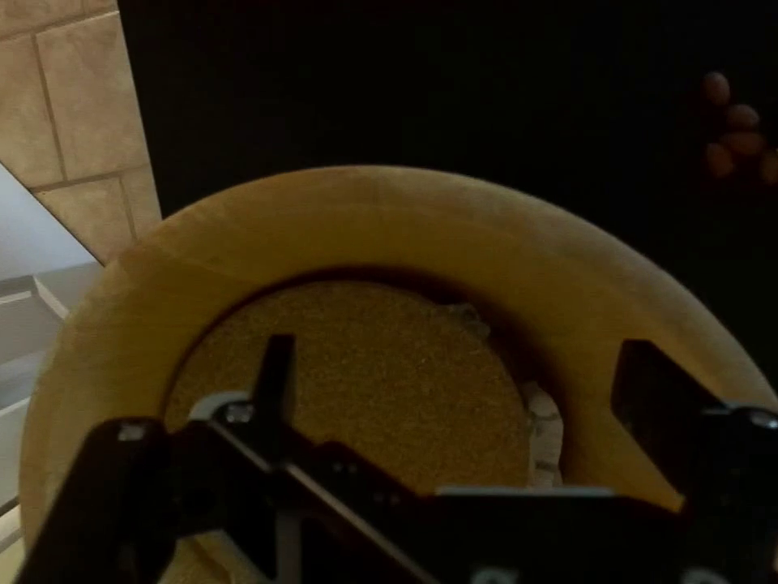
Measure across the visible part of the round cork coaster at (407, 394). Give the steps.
Actual size ≈ 16.1 cm
Edge pixels: (205, 335), (526, 421)
Size in pixels = √((526 − 205)² + (421 − 335)²) = 332 px
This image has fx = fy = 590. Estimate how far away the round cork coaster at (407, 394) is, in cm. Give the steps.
Depth = focal length × actual size / size in pixels = 590 × 16.1 / 332 = 28.6 cm
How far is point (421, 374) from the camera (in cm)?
28.3
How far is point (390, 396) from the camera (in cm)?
28.6
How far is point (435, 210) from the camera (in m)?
0.203
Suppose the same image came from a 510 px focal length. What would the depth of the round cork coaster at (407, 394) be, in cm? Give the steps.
Depth = focal length × actual size / size in pixels = 510 × 16.1 / 332 = 24.7 cm
